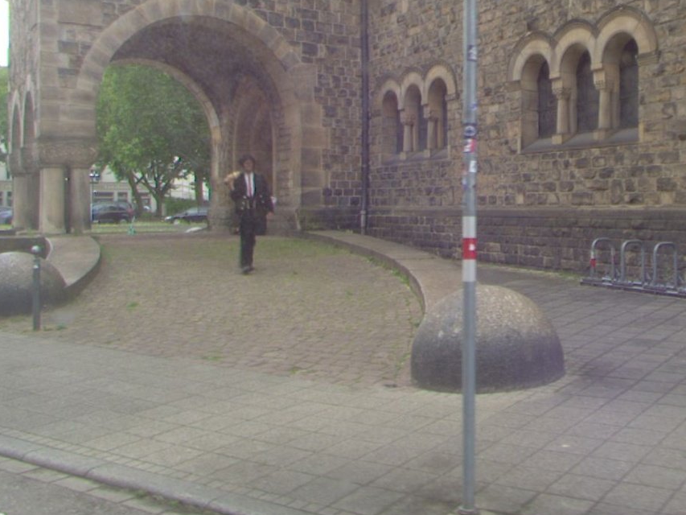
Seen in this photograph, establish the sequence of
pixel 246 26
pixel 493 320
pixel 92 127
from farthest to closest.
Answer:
1. pixel 246 26
2. pixel 92 127
3. pixel 493 320

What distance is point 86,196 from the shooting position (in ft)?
55.2

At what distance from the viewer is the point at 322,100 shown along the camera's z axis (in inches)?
741

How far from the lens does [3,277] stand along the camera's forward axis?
10616 mm

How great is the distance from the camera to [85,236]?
53.1 feet

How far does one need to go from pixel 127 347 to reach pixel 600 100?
801 centimetres

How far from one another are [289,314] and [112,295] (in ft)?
9.90

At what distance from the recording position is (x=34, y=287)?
10.7 meters

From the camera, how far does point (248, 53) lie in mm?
19968

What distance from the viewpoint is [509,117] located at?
14160 millimetres

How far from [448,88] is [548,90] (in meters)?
2.71

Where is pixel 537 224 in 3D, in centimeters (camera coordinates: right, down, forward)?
(337, -54, 1338)

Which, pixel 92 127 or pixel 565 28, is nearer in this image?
pixel 565 28

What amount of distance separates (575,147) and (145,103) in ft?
217

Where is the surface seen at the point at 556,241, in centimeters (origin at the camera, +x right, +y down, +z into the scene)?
(360, -24, 1301)

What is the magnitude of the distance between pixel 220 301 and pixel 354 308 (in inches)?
79.2

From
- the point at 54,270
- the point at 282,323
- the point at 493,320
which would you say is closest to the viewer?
the point at 493,320

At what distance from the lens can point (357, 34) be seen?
62.6 ft

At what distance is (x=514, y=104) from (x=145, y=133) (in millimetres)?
64449

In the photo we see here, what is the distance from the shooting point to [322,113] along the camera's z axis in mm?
18820

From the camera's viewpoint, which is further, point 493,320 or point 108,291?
point 108,291

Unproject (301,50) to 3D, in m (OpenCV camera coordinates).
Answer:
(-0.93, -4.66, 18.50)

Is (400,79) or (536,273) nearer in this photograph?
(536,273)
